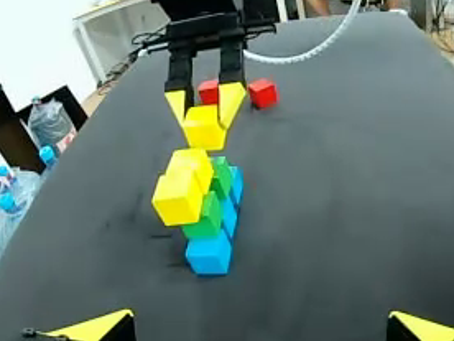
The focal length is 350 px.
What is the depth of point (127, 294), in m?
0.312
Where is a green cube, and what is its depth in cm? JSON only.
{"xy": [208, 224], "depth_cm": 29.0}
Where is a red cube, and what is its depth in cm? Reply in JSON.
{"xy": [264, 91], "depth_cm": 48.6}
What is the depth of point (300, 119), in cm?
46.1
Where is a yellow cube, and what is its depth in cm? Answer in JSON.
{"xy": [204, 134], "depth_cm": 29.8}
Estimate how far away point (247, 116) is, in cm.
49.4
